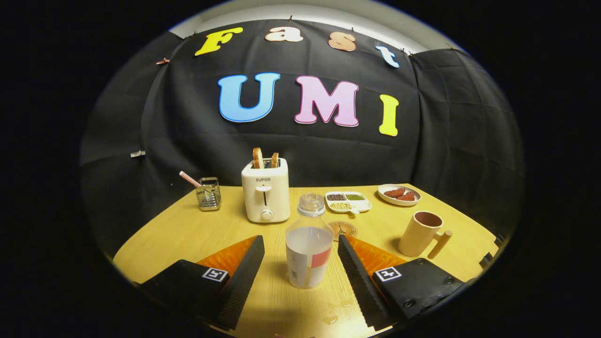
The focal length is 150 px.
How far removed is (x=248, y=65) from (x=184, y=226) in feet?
2.763

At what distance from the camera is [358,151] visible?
79.0 cm

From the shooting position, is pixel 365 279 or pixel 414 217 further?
pixel 414 217

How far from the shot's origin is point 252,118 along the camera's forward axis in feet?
2.064

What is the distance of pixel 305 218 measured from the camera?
150 mm

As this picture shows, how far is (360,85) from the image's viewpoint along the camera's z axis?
2.301 feet

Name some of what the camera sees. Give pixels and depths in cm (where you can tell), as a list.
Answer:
- small wire basket (208,193)
- round brown coaster (345,230): 35.4 cm
- stick-like handle (440,245)
- see-through cap (311,203)

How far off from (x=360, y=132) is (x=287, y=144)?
404 millimetres

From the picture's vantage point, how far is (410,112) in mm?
834

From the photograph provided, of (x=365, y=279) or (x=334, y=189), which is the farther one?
(x=334, y=189)

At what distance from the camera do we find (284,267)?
23.0 centimetres

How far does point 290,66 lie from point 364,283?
2.933 ft

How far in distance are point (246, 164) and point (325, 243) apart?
0.622 m

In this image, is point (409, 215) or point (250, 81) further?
point (250, 81)

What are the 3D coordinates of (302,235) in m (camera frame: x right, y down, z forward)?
(-0.002, 0.069, 0.144)

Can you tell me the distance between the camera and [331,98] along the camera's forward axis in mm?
683

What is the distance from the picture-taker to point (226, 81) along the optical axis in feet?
1.788

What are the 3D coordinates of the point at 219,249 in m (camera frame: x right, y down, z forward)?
(-0.179, 0.181, 0.252)
